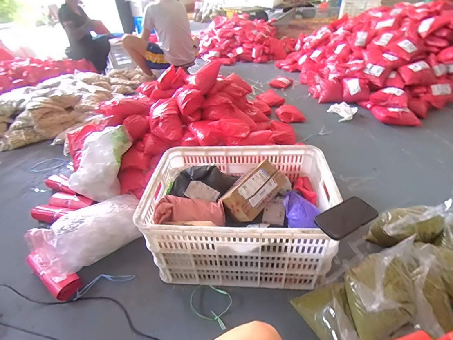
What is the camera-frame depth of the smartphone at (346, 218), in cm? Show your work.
Opposite edges: (322, 231), (368, 203)
Real size across the view ≈ 14.0 cm
Size in the image = √((368 - 322)² + (231 - 203)²) = 54 px
Focal length ≈ 240 px
Distance = focal length · real size / size in the image = 240 · 14.0 / 54 = 62.2 cm
